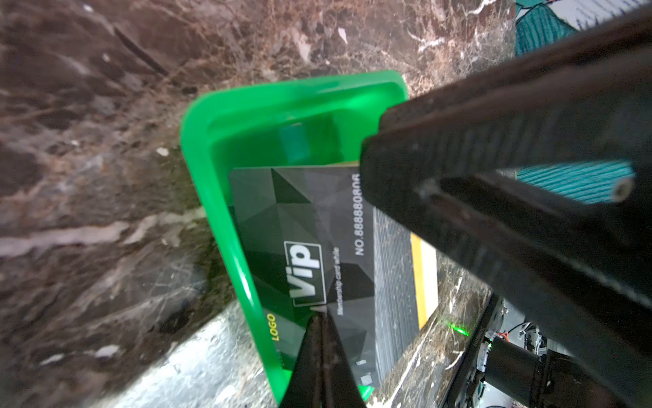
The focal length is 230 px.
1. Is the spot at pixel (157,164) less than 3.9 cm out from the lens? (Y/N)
N
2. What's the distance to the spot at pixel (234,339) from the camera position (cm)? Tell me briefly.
Around 10.7 cm.
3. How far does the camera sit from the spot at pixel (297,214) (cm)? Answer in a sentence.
It's roughly 8.0 cm from the lens.
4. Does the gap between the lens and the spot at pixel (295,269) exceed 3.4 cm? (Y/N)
Y
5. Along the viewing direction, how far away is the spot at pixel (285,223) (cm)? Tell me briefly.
Roughly 8.3 cm from the viewpoint.
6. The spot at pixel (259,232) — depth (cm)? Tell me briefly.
About 8.8 cm.
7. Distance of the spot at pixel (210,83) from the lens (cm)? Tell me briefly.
Approximately 9.0 cm.
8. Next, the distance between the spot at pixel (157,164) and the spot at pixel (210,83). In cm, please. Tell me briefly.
Just about 3.5 cm.
